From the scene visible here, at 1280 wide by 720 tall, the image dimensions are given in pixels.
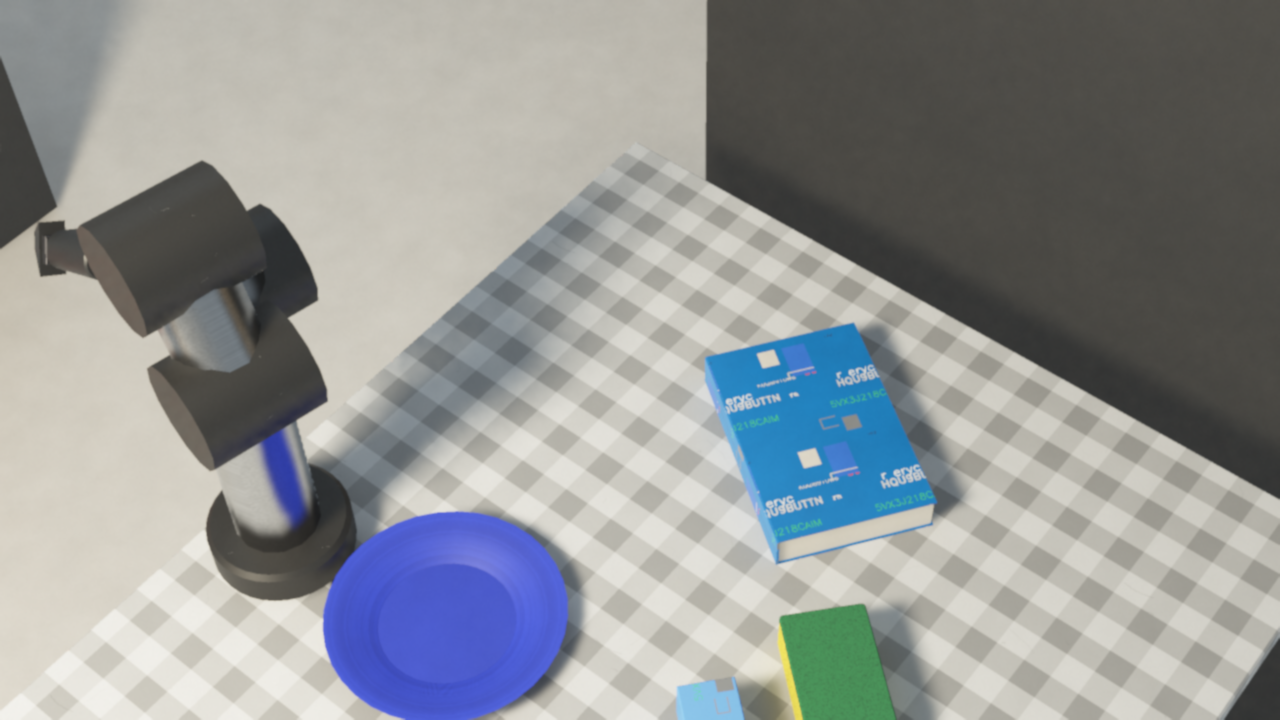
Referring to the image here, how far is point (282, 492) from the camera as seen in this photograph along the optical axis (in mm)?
1381

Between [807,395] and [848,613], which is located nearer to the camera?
[848,613]

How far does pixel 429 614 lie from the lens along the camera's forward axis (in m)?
1.432

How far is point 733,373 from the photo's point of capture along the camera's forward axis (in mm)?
1536

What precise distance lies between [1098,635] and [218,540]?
66.5 cm

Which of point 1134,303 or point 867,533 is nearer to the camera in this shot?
point 867,533

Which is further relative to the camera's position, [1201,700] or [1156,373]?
[1156,373]

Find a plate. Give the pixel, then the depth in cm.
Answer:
(445,616), 143.1 cm

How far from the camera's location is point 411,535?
4.807 feet

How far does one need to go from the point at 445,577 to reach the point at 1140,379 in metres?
0.658

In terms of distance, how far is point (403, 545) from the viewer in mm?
1461

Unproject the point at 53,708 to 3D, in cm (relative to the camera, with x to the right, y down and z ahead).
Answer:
(-43.0, 25.6, 139.4)

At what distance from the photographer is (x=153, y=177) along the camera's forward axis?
266.2cm

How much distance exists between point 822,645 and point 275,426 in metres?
0.419

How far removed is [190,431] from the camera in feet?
4.272

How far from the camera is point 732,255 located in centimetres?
165.8

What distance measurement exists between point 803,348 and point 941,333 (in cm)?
13.0

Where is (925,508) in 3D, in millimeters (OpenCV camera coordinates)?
(219, 114, 1459)
